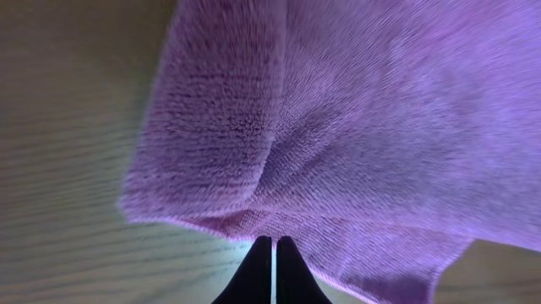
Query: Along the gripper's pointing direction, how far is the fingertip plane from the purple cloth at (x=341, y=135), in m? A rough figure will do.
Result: Approximately 0.05 m.
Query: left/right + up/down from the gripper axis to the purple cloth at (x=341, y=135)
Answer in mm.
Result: It's 34 mm right and 21 mm up in the gripper's frame.
